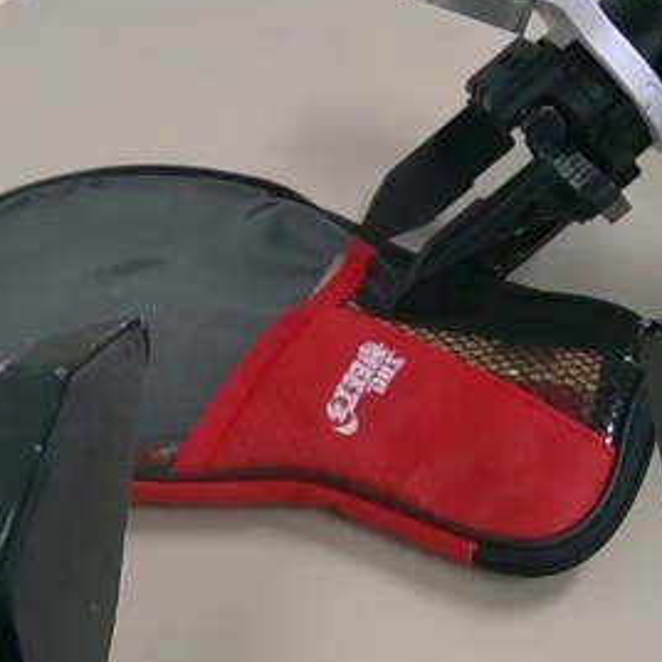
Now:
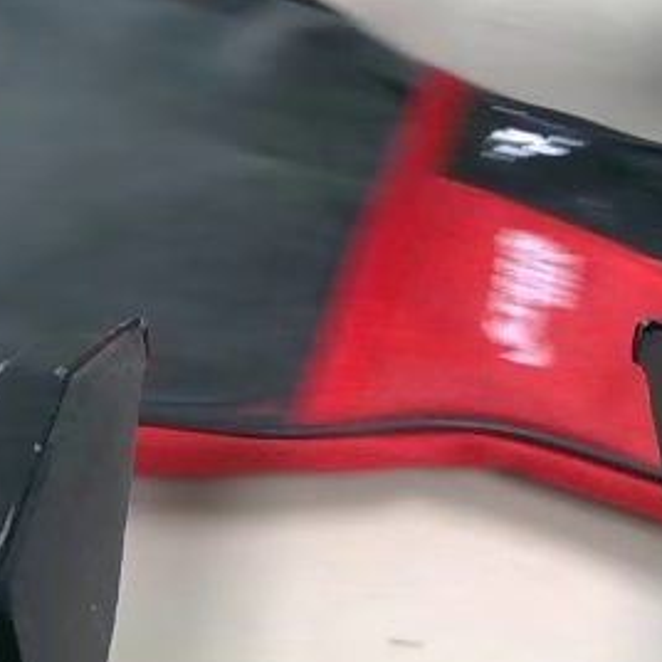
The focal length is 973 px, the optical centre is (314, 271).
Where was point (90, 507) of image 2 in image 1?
on the gripper
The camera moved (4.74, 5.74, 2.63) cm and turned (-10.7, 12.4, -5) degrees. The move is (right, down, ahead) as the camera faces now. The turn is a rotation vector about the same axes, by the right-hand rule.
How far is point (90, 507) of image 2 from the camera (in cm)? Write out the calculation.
Same point in image 1: it moves with the camera, so can't triangulate
Depth ≈ 7.9 cm
